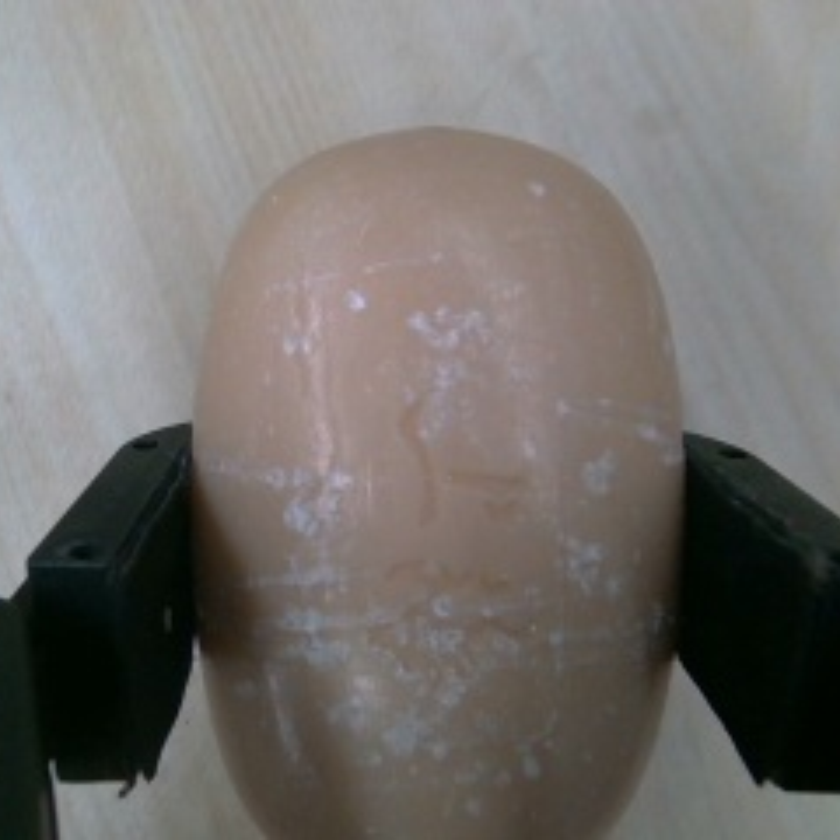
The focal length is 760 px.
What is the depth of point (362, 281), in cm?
7.3
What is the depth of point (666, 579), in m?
0.080
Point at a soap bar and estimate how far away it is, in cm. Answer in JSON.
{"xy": [439, 435], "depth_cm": 7.1}
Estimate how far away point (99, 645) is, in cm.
6.6
